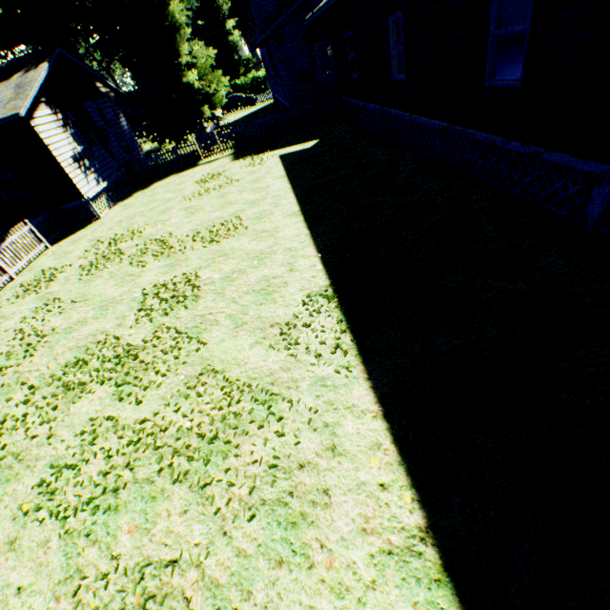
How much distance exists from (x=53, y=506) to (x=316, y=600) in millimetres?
3539

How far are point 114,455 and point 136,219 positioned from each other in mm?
11368

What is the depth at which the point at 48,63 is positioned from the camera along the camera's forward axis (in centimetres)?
1328

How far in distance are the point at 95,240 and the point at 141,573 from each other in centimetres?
1252

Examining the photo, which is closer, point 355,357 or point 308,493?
point 308,493

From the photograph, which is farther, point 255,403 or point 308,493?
point 255,403

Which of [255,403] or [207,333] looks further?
[207,333]

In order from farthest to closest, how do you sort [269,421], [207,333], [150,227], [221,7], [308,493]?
[221,7], [150,227], [207,333], [269,421], [308,493]

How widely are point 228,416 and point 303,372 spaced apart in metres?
1.20

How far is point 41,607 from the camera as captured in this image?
3.07m

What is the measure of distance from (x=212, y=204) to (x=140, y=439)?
375 inches

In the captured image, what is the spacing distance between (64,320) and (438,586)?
9.03 m

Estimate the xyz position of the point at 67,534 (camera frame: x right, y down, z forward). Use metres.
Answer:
(-2.78, 2.68, 3.56)

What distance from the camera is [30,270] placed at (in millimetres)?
11539

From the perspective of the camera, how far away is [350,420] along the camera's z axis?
369 centimetres

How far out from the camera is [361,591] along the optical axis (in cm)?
254

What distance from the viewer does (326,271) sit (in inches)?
246

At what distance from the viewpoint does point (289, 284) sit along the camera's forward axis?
6238 mm

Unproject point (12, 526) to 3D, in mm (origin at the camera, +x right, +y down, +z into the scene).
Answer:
(-3654, 2771, 3814)

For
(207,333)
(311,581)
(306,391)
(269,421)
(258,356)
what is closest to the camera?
(311,581)

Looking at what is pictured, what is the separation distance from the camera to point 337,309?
5273 millimetres

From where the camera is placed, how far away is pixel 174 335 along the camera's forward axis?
594 centimetres

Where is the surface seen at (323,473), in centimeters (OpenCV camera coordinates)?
(20, 183, 332)
